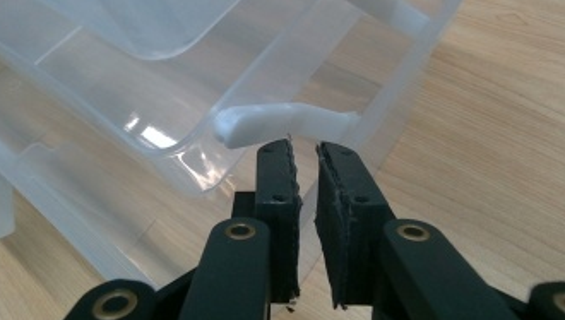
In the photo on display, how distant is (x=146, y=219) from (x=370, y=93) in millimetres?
167

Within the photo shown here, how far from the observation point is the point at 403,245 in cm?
6.9

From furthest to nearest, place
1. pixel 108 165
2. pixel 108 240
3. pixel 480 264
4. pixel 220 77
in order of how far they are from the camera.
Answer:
pixel 220 77
pixel 108 165
pixel 108 240
pixel 480 264

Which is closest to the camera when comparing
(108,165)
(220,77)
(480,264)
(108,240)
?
(480,264)

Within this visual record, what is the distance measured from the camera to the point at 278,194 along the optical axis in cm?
8.3

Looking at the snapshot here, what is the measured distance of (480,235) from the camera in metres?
0.202

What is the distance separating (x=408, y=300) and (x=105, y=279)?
0.652 ft

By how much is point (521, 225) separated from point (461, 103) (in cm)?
8.3

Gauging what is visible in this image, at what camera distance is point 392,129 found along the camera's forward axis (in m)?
0.226

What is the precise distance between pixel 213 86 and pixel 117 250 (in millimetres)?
129

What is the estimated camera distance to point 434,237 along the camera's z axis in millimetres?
72

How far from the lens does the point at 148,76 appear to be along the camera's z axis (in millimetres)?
285

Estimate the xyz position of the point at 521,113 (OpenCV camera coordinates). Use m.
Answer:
(0.149, -0.029, 0.234)

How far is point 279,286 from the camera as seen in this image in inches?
3.18

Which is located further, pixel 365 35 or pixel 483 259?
pixel 365 35

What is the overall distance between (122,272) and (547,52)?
0.309 metres

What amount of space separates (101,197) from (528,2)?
338mm

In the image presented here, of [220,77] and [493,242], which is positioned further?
[220,77]

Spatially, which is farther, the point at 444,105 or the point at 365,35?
the point at 365,35

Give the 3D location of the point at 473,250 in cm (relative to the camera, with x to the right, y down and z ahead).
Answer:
(10.0, 4.7, 19.9)

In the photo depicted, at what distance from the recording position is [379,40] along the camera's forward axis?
0.273 m

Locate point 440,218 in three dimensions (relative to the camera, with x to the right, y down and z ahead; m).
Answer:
(0.087, 0.032, 0.209)

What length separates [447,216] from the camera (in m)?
0.209
